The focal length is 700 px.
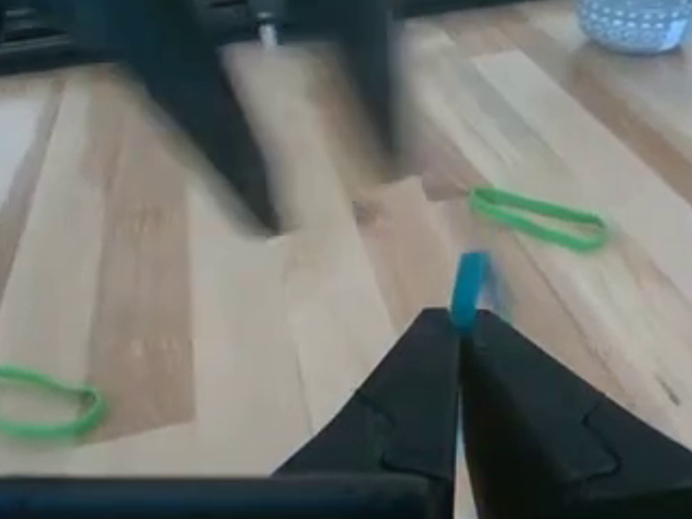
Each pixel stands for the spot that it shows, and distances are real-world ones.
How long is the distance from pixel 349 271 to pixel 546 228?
103mm

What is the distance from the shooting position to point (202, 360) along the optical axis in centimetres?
30.9

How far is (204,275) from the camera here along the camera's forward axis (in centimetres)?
35.4

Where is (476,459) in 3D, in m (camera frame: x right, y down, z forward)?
(0.017, 0.025, 0.090)

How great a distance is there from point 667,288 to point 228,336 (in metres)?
0.201

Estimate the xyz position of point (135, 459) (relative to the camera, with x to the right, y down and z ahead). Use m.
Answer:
(-0.078, 0.074, 0.272)

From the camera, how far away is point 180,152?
45.7cm

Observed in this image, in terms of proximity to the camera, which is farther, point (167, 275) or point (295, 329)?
point (167, 275)

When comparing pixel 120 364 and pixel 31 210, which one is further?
pixel 31 210

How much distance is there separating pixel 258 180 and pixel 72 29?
3.7cm

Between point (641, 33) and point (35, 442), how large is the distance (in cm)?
46.4

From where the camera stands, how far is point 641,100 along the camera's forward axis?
0.461m

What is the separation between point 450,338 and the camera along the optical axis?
0.093 meters

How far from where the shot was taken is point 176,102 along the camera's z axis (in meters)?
0.108

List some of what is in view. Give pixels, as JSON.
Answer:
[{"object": "small blue band", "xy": [468, 280]}]

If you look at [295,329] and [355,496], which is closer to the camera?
[355,496]

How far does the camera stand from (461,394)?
0.292 ft

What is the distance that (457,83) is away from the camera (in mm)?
504
